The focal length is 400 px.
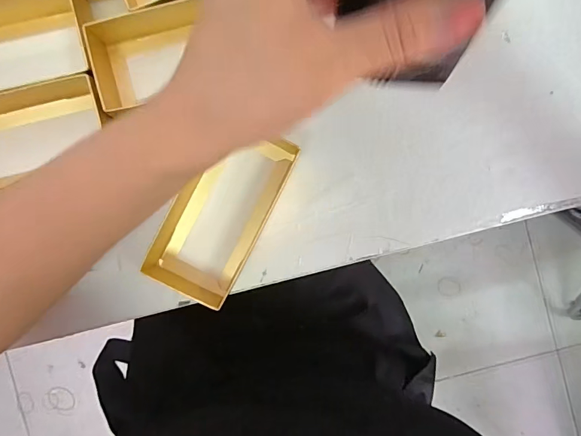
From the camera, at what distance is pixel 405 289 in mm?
1012

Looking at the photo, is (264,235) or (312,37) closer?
(312,37)

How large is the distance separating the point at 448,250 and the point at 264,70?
96.6 cm

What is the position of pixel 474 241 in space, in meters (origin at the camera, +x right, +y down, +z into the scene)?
(0.465, 0.060, 1.012)

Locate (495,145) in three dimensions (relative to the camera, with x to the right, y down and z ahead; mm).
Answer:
(144, -51, 280)

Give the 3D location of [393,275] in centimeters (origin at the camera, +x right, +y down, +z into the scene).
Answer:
(26.0, 14.6, 100.9)

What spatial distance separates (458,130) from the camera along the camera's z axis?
27.9 cm

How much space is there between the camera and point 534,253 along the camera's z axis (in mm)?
1002

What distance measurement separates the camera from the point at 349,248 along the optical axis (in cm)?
28.1

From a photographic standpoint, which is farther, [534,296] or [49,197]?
[534,296]

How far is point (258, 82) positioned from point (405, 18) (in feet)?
0.188

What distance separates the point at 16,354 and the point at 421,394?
0.994m

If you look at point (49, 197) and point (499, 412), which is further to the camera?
point (499, 412)

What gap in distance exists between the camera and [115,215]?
0.195 m

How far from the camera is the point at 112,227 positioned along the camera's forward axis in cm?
20.1

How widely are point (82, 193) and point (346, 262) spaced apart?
6.71 inches

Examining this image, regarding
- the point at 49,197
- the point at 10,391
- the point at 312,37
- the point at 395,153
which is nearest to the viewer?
the point at 312,37

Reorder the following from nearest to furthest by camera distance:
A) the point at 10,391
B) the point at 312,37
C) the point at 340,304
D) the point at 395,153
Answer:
the point at 312,37
the point at 395,153
the point at 340,304
the point at 10,391

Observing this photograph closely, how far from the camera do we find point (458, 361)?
1.020 metres

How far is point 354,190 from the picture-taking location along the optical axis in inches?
10.99

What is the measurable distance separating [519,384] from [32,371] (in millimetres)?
1235

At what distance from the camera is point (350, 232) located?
28.1 centimetres
